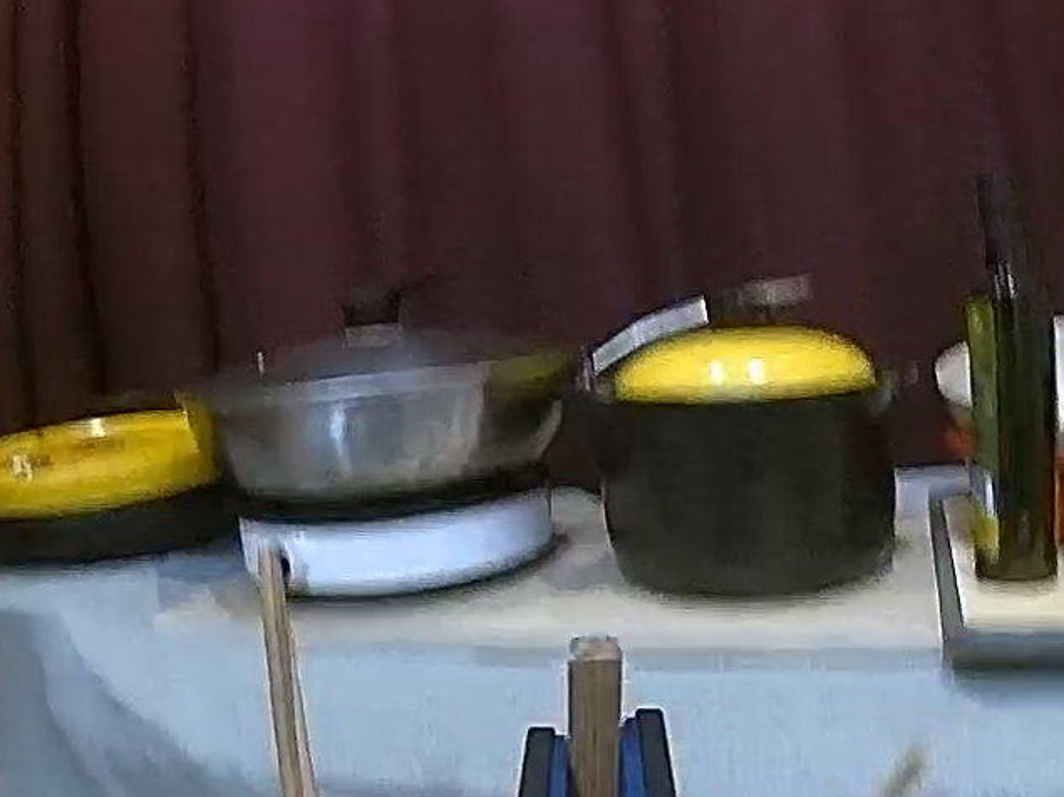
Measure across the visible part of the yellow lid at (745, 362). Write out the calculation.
Real size ≈ 17.6 cm
Edges: (616, 366), (869, 360)
Apparent size = √((869 - 616)² + (366 - 360)²) = 253 px
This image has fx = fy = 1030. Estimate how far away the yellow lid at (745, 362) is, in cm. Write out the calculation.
Distance = focal length · real size / apparent size = 1030 · 17.6 / 253 = 71.7 cm
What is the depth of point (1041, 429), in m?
0.598
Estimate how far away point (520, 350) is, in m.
0.732
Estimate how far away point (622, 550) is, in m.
0.748
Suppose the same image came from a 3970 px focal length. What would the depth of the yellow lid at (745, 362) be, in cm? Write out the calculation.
Distance = focal length · real size / apparent size = 3970 · 17.6 / 253 = 276.2 cm
